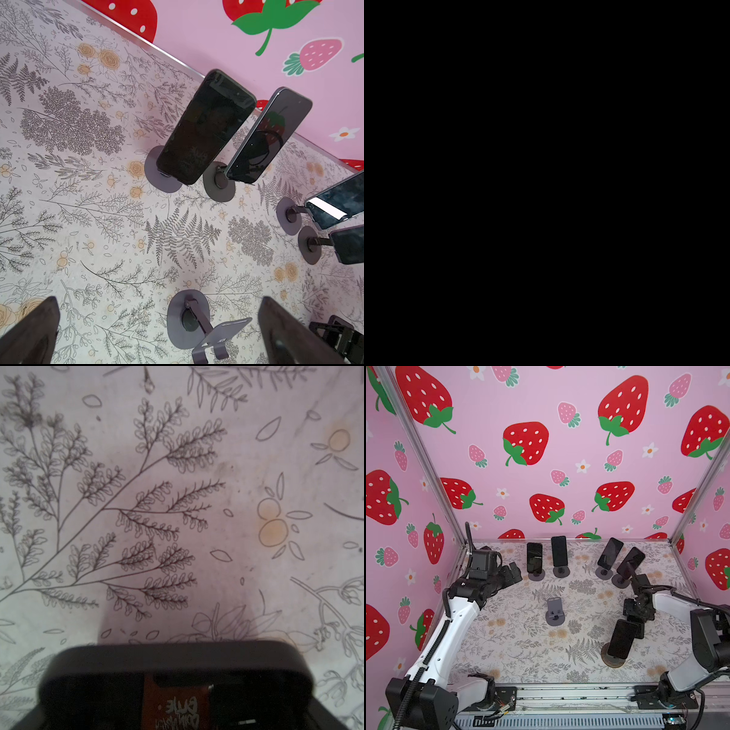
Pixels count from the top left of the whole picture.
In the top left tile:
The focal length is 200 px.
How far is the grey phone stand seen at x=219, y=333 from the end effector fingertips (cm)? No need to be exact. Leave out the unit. 22
